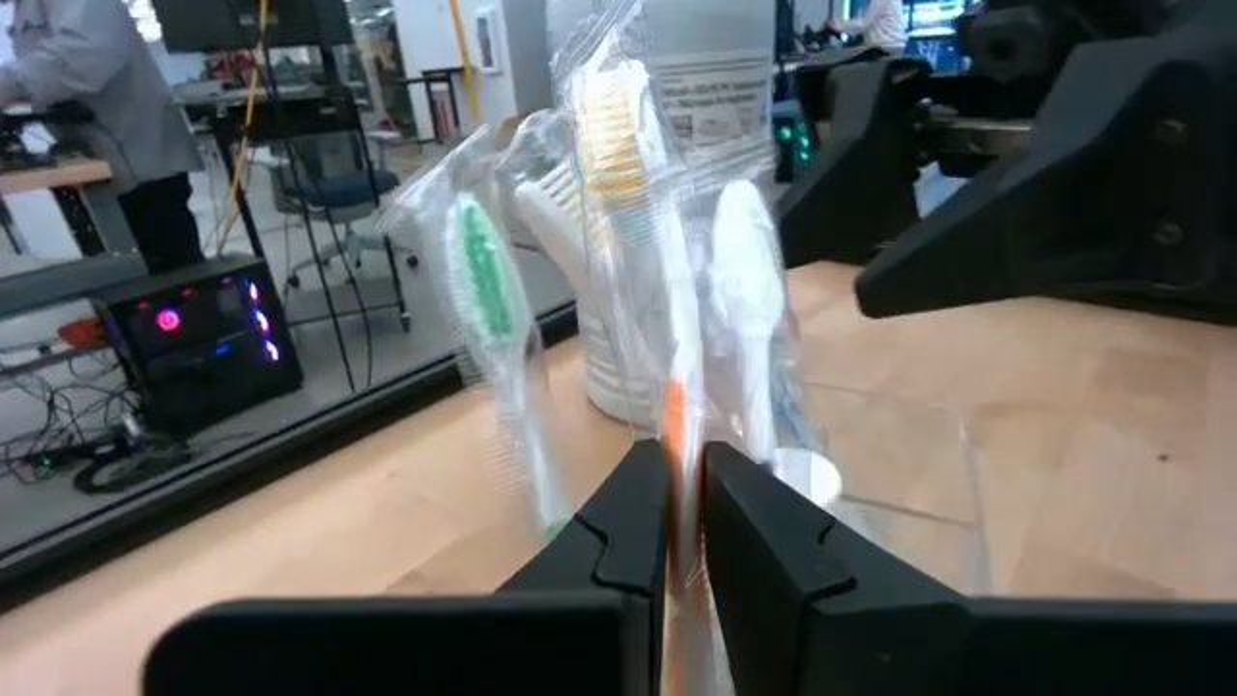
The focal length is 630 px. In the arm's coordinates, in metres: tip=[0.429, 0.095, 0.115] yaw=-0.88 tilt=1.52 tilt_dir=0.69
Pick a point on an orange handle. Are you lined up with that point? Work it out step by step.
Orange handle: at (675, 430)
Spot straight below the gripper: (681, 463)
Offset right in the image ≈ -0.001 m
Offset up in the image ≈ 0.000 m
Image right, in the arm's axes = (cos(yaw), sin(yaw)) = (cos(-0.88), sin(-0.88)) = (0.637, -0.771)
Image up, in the arm's axes = (-sin(yaw), cos(yaw)) = (0.771, 0.637)
Move = offset right × image right + offset up × image up = -0.001 × (0.637, -0.771) + 0.000 × (0.771, 0.637) = (-0.001, 0.001) m
New position = tip + move = (0.429, 0.095) + (-0.001, 0.001) = (0.428, 0.096) m
Length of the move = √((-0.001)² + 0.001²) = 0.001 m
Lined up (within 0.02 m)? 0.001 < 0.02, so yes
